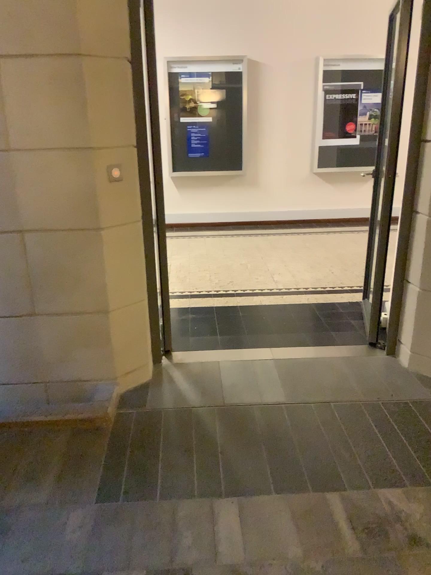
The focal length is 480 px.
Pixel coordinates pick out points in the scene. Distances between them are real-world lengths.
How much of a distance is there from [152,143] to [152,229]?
0.48 m

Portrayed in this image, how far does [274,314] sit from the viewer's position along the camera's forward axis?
374 cm

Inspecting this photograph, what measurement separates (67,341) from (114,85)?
1.31 m

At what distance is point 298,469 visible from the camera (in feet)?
6.76

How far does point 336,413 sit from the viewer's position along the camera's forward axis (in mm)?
2438

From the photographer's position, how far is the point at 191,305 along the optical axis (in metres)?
3.89

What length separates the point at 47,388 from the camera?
2592 mm

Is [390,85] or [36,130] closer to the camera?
[36,130]

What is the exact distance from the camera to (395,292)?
2.90 m

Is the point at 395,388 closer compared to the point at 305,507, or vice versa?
the point at 305,507

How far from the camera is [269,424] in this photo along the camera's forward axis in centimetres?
236

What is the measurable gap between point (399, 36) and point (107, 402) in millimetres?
2501

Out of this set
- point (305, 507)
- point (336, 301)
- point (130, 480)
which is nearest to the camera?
point (305, 507)

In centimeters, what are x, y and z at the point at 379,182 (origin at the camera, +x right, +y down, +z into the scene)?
(99, -59, 286)

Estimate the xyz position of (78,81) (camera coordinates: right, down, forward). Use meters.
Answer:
(-0.61, -0.90, 2.13)

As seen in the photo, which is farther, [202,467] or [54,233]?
[54,233]

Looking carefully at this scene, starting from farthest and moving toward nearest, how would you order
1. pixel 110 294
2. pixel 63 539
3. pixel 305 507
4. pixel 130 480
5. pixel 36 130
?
pixel 110 294
pixel 36 130
pixel 130 480
pixel 305 507
pixel 63 539

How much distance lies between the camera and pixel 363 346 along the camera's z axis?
3.17m

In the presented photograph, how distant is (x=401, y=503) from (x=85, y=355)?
166 cm

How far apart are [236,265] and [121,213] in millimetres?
2474

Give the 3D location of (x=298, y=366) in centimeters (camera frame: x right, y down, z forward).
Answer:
(51, 52, 292)

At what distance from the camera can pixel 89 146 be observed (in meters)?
2.24

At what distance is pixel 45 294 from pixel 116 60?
3.90 ft
